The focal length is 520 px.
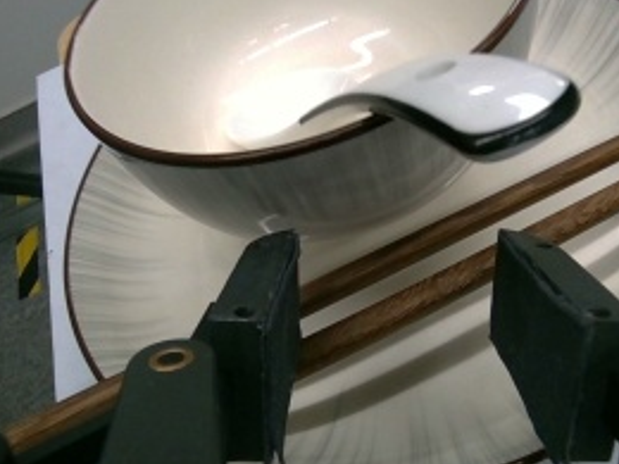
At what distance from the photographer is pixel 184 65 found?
6.28 inches

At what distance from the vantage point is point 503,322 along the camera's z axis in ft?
0.28

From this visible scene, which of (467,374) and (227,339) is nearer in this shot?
(227,339)

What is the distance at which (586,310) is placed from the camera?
0.211ft

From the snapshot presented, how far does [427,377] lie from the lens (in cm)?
12.7

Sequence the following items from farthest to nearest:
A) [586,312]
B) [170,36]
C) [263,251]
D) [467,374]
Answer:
[170,36]
[467,374]
[263,251]
[586,312]

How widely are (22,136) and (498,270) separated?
1456 mm

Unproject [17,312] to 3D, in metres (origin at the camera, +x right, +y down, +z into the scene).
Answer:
(-0.607, 0.170, 1.112)

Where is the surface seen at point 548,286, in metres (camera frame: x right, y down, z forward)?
(0.035, 0.008, 0.073)

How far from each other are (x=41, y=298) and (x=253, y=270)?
1.18 metres

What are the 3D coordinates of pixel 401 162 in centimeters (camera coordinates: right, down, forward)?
(1.8, -1.3, 10.0)

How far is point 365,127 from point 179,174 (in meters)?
0.04

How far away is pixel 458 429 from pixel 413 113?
74 mm

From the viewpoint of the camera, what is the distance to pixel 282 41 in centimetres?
17.2

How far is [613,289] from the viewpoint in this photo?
123mm

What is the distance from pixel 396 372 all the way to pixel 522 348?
5.6 cm

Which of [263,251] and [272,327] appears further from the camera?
[263,251]

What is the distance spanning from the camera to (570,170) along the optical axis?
0.345 ft

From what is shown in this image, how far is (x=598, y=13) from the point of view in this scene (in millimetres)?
154

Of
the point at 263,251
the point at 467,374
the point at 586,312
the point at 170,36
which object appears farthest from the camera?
the point at 170,36

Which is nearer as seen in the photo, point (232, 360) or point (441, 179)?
point (232, 360)

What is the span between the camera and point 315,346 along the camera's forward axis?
0.302 ft

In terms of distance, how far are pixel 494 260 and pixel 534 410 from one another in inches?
1.14
